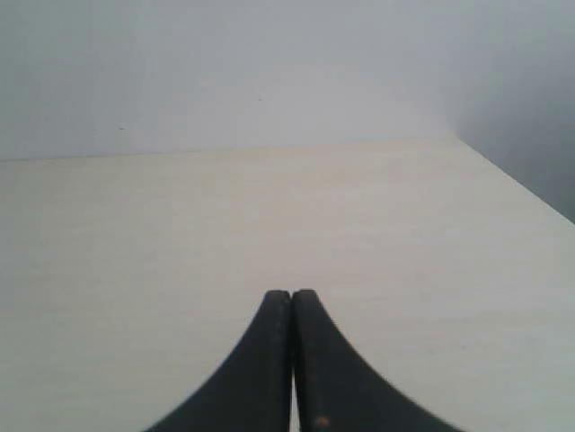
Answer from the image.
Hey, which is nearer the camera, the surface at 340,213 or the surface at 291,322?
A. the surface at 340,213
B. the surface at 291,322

B.

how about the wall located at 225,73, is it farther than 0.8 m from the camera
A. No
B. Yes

A.

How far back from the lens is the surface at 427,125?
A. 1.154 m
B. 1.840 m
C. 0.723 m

C.

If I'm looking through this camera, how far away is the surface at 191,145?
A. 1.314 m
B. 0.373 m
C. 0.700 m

C.

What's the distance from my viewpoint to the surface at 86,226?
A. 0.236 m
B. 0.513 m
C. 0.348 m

B.

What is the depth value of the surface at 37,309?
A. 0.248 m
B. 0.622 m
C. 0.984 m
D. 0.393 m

D.

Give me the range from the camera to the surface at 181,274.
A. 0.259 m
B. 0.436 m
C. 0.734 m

B.

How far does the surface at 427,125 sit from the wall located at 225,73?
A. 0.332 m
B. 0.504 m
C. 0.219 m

A.

